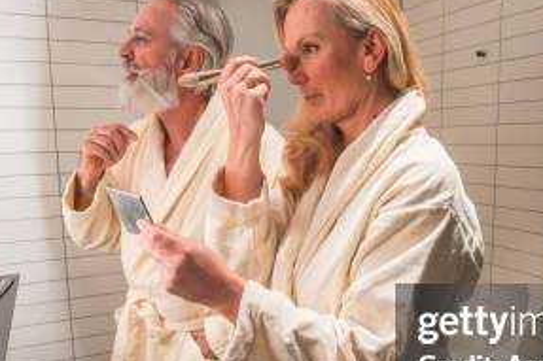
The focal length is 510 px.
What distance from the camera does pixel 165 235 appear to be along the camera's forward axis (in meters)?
0.79

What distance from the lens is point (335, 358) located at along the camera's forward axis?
72 cm

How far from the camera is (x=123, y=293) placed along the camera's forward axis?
1951 millimetres

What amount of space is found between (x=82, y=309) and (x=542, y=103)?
71.5 inches

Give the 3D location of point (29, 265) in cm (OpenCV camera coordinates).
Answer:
(-86, 31, 183)

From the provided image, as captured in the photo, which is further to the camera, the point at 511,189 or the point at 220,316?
the point at 511,189

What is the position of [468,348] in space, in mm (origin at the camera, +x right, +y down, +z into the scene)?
(699, 599, 1734)

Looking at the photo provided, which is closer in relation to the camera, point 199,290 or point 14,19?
point 199,290

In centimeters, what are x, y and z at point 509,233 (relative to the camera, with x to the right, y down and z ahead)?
(91, 21, 189)

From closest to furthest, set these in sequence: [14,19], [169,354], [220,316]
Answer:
[220,316] < [169,354] < [14,19]

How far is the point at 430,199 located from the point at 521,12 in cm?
139

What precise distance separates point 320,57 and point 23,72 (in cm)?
130

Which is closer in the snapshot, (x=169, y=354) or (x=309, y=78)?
(x=309, y=78)

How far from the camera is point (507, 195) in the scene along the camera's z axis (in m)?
1.89

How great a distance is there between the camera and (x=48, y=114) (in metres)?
1.84

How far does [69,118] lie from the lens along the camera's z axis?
6.11 ft

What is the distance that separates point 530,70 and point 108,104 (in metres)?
1.52

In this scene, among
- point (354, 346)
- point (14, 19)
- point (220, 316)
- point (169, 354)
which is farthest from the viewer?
point (14, 19)

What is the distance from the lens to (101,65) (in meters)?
1.90

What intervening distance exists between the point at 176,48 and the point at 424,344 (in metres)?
1.01

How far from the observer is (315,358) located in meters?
0.72

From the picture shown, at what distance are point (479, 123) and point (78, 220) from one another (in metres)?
1.52

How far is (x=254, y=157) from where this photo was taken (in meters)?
0.94
